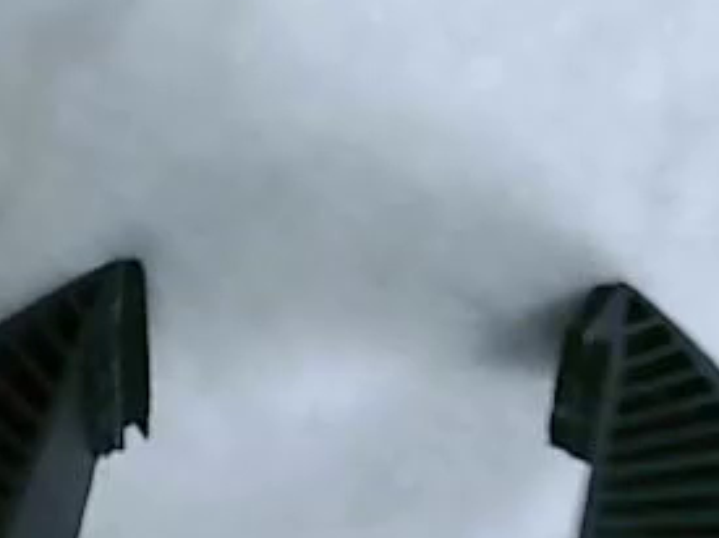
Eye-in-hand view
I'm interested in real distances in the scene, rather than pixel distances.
The vector from the point at (563, 118) to the point at (343, 332) has a length of 3 cm.
The point at (424, 197) sits 12 cm from the camera.
From where the picture was taken, the point at (343, 332) is about 12 cm away.
Looking through the camera, the point at (273, 228) is about 12 cm away.
Seen from the camera, the point at (9, 223) lies at a depth of 11 cm.
Seen from the camera, the point at (69, 236) lies at a depth of 12 cm.
The image puts the point at (563, 118) at a depth of 12 cm.
